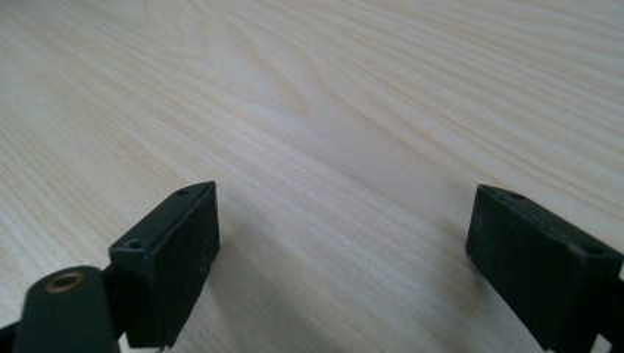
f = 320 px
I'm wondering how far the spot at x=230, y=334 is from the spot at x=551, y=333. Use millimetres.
80 mm

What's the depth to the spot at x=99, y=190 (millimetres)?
116 mm

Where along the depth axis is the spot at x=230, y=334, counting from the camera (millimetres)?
94 mm

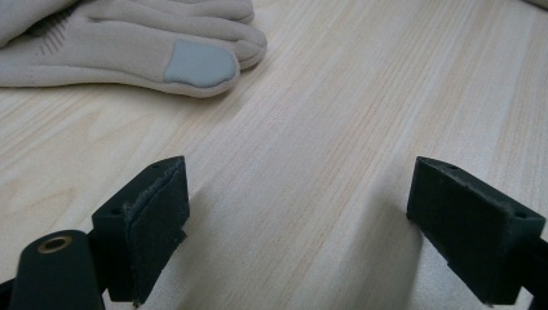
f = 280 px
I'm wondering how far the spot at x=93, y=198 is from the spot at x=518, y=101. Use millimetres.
189 mm

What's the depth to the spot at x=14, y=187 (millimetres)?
107 mm

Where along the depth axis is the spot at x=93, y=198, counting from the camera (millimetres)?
106 mm

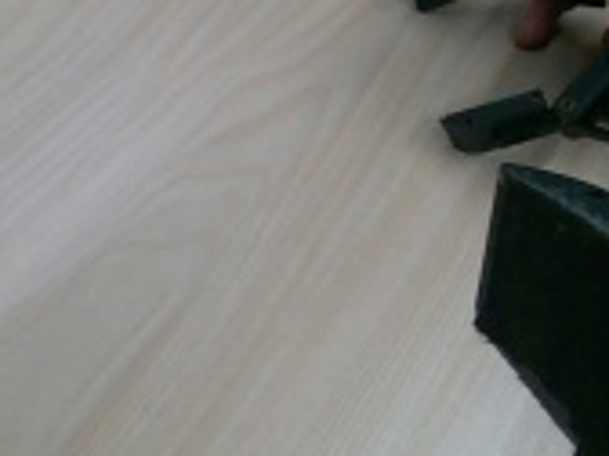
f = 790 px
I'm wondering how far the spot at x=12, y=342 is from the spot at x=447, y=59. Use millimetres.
244 mm

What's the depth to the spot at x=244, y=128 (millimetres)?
330 mm

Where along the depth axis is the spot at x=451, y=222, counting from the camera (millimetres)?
344 mm

